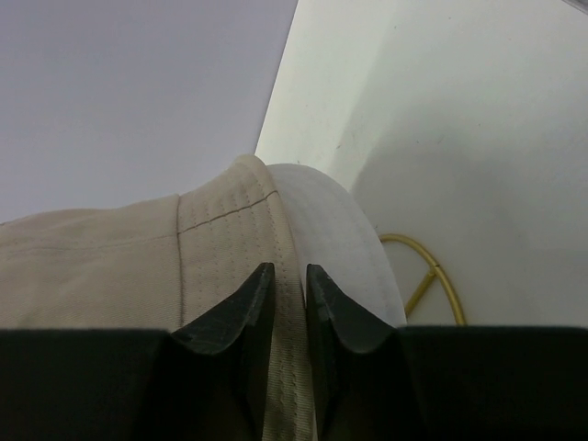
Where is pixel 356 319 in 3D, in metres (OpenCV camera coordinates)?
(0.015, 0.024, 0.086)

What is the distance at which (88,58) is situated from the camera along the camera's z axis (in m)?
0.477

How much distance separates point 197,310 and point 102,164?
1.871 ft

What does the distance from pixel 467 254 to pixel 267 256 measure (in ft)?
0.409

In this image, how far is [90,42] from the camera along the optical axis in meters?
0.463

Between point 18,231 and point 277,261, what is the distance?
12.5cm

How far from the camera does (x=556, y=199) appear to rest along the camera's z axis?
159 mm

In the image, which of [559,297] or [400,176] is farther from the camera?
[400,176]

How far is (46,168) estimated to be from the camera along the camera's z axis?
1.953 feet

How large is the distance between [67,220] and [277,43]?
17.12 inches

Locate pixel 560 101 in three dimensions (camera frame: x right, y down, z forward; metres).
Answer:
(0.120, -0.052, 0.159)

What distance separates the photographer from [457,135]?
214 mm

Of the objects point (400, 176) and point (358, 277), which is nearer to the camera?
point (358, 277)

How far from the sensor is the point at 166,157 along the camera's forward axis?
2.076 feet

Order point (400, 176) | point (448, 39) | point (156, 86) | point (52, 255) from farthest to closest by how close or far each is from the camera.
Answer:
point (156, 86) → point (400, 176) → point (448, 39) → point (52, 255)

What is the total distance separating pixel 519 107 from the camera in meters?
0.177

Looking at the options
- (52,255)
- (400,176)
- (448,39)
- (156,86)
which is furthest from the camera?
(156,86)

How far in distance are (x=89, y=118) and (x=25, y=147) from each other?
11.7cm

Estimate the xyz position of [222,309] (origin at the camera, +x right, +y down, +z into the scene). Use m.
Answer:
(-0.018, 0.023, 0.094)

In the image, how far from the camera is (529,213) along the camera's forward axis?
0.559ft

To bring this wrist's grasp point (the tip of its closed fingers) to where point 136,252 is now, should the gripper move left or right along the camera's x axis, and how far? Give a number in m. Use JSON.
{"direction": "left", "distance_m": 0.064}

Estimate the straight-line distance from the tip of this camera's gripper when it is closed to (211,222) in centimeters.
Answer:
3.8

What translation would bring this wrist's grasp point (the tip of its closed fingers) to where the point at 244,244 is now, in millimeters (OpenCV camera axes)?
(-17, -8, 0)

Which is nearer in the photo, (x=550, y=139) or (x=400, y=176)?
(x=550, y=139)

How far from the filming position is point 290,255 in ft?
0.460

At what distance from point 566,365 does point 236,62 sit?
56.1cm

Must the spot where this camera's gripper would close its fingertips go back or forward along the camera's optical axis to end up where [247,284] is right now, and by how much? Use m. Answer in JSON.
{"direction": "back", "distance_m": 0.033}
